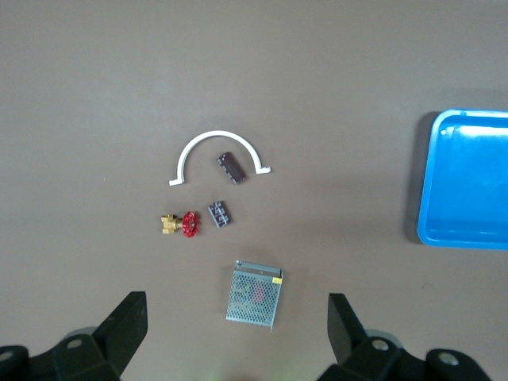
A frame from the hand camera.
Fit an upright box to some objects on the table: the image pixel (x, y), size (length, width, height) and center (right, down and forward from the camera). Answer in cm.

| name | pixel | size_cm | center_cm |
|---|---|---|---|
| black terminal block | [227, 161] | [6.2, 3.0, 2.8] | [-4.2, -4.5, 60.5] |
| brass valve | [189, 225] | [7.2, 4.8, 4.5] | [-14.9, 6.6, 61.8] |

